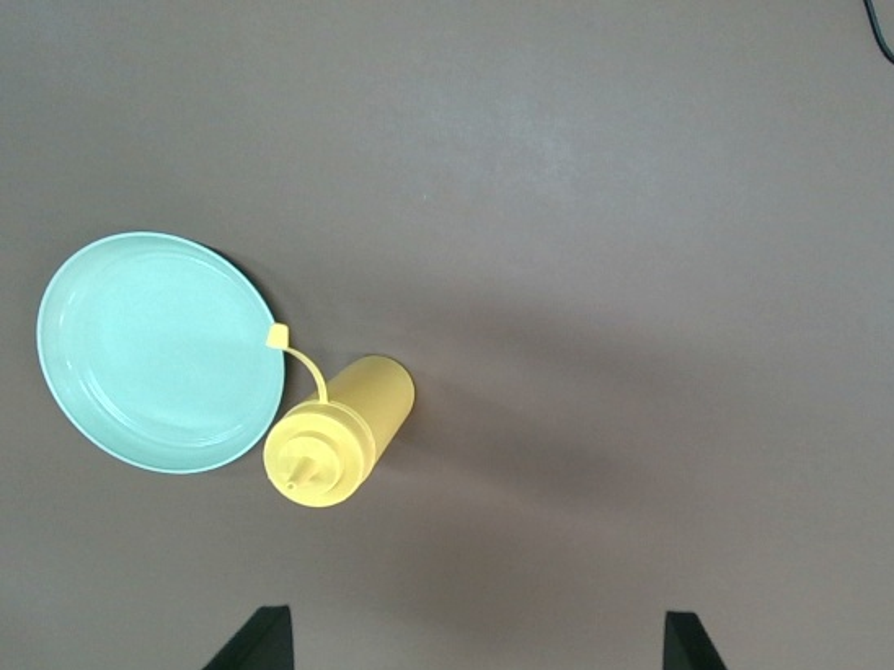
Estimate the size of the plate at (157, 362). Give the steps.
Physical size ~ 20.0 cm
Opposite edges: (68, 260), (253, 444)
Size in pixels = sqrt((253 - 68)**2 + (444 - 260)**2) = 261 px
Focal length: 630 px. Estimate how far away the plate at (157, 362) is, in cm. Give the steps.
Depth = focal length * physical size / size in pixels = 630 * 20.0 / 261 = 48.3 cm
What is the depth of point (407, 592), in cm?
58.9
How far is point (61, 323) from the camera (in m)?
0.508
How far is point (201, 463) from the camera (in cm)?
53.4
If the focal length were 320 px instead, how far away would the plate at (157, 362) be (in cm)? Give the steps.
Depth = focal length * physical size / size in pixels = 320 * 20.0 / 261 = 24.5 cm
